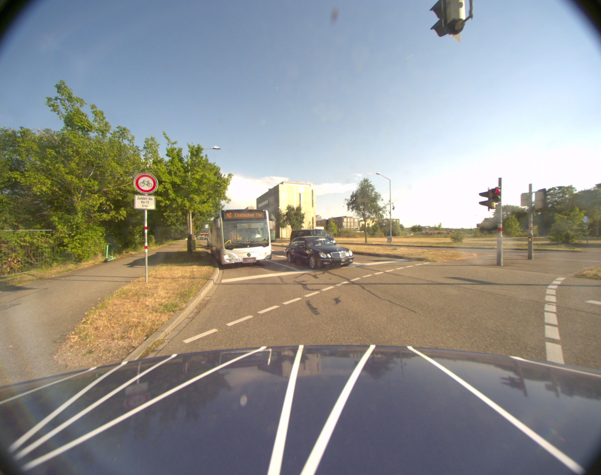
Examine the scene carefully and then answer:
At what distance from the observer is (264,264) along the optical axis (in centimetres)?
1216

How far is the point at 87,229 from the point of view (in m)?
12.1

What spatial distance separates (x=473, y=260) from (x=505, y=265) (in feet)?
6.98

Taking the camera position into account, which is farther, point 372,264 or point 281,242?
point 281,242

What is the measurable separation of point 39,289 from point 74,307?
11.8 ft

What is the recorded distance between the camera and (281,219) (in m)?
70.0

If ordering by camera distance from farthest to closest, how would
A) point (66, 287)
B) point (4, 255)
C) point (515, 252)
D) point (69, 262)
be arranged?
point (515, 252) > point (69, 262) > point (4, 255) > point (66, 287)

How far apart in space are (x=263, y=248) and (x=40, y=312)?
7.29 meters

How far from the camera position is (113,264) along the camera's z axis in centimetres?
1260

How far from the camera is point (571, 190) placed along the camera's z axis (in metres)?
59.4

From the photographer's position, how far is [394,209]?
32.9m

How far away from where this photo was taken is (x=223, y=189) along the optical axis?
14.7 metres

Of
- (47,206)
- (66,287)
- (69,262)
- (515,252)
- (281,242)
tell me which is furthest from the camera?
(281,242)

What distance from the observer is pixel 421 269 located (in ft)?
28.6

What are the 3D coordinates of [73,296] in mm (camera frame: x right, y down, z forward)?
(-6440, 1585, 5966)

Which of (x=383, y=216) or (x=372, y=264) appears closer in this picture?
(x=372, y=264)

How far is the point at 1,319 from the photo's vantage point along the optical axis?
4.34m

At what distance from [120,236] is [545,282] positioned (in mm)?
24707

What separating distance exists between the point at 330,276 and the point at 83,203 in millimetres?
12768

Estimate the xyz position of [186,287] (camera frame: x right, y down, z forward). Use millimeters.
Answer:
(-3615, 1474, 6596)

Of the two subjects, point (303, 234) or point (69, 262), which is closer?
point (69, 262)

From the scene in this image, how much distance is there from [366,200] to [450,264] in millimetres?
25004

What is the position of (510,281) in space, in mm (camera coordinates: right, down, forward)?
(6287, 1250, 6362)
